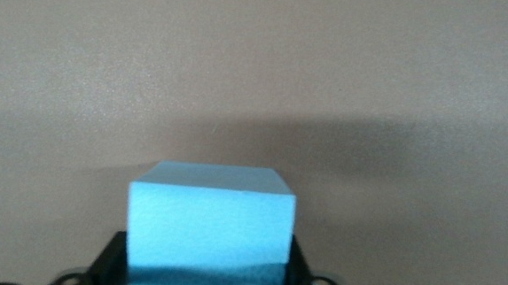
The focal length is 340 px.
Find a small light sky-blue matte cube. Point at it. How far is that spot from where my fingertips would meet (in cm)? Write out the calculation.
Where the fingertips would meet: pixel (205, 261), depth ≈ 16.4 cm
Small light sky-blue matte cube: pixel (199, 216), depth ≈ 12.6 cm
Forward = object depth - fingertip depth = 12.6 - 16.4 = -3.8 cm
Right of the fingertips ≈ 0.0 cm
Down from the fingertips ≈ -3.1 cm
Total distance = √(forward² + right² + down²) = √((-3.8)² + 0.0² + (-3.1)²) = 4.9 cm
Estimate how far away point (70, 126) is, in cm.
18.1
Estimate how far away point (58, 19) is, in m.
0.179
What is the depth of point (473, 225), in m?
0.184
